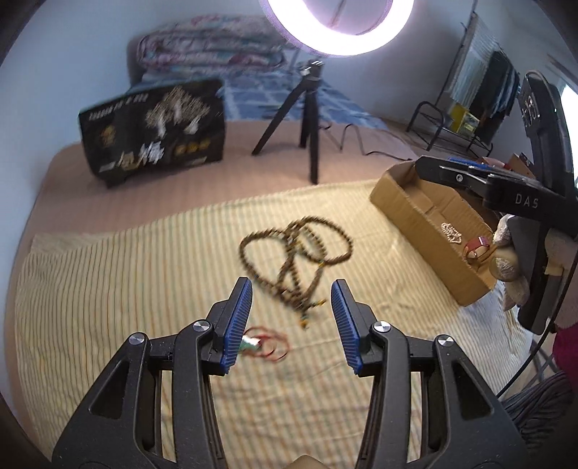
front-most of the spot at pixel (119, 111), the spot at pixel (478, 250): spot at pixel (119, 111)
the spot at pixel (367, 359) depth from viewpoint (cm): 6.1
the spot at pixel (189, 107) distance from lens (cm): 27.2
estimated depth of the spot at pixel (335, 351) (cm): 20.1
